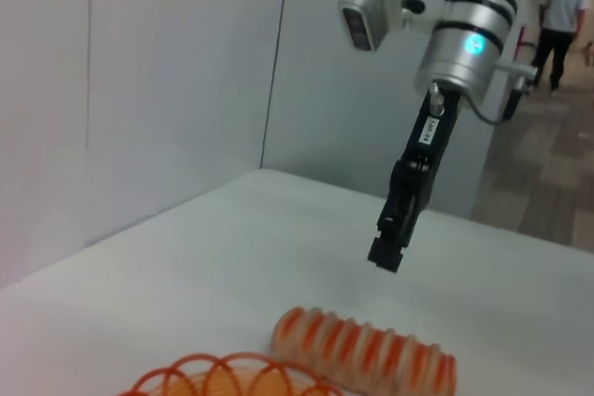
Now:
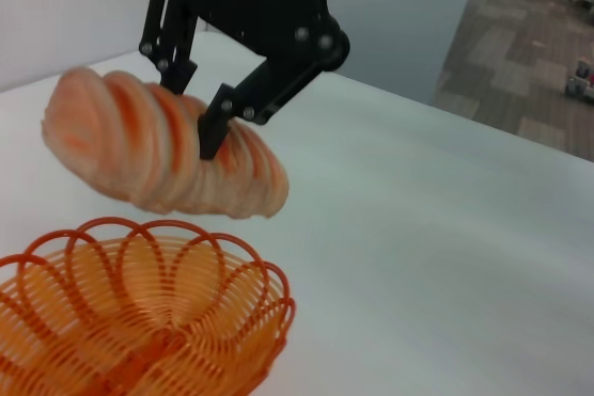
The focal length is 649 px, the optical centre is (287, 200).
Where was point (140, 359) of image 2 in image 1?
out of view
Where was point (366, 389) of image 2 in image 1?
out of view
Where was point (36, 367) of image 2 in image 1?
out of view
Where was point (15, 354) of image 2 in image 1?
out of view
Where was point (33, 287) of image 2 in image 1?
out of view
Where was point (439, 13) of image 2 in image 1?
[471, 133]
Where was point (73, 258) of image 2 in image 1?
[168, 392]
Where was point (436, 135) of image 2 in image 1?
[477, 249]
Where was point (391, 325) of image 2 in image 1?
out of view
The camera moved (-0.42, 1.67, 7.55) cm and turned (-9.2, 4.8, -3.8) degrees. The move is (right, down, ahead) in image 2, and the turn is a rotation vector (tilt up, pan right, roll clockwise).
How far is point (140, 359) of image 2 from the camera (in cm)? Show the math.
Match in image 1: out of view, so can't triangulate
Depth by eye ≈ 31.3 cm
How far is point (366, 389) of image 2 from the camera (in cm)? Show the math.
Match in image 1: out of view, so can't triangulate
Depth by eye ≈ 34.7 cm
